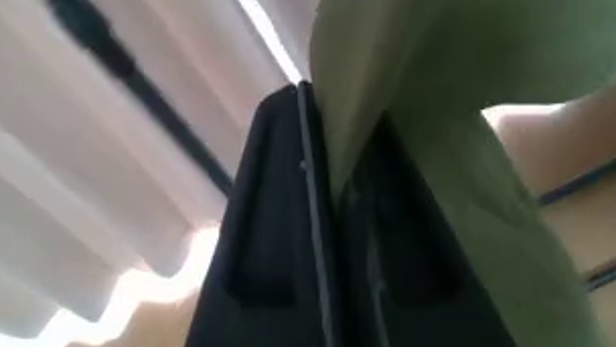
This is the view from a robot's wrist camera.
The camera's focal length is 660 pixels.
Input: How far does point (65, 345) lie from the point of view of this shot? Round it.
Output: approx. 52in
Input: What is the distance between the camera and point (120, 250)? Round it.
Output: approx. 47in
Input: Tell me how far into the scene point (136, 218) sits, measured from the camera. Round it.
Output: approx. 45in
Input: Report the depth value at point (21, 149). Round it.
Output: approx. 37in
